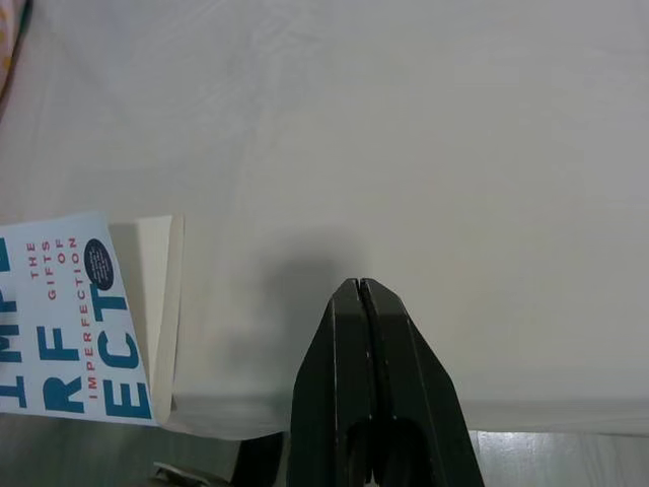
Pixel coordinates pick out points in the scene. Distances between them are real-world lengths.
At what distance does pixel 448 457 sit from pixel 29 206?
40.6cm

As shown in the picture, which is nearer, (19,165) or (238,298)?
(238,298)

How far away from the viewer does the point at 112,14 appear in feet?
1.307

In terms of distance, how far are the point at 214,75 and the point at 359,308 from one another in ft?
1.004

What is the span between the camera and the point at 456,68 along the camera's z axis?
28.1cm

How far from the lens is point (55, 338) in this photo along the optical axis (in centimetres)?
27.5

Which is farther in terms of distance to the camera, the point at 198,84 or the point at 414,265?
the point at 198,84

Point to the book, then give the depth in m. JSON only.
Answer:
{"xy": [71, 331], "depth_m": 0.271}

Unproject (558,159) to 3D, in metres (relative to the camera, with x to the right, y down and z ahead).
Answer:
(0.140, -0.048, 0.247)

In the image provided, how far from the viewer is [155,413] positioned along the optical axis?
26.5 cm

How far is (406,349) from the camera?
0.076m

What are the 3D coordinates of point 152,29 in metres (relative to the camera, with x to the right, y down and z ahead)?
(-0.158, -0.192, 0.374)

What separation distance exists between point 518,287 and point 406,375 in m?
0.188

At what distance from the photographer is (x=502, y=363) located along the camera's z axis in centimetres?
22.6

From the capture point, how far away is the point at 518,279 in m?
0.234

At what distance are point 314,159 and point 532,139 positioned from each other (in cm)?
14.0

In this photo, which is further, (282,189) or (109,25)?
(109,25)

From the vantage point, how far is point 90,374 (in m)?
0.270
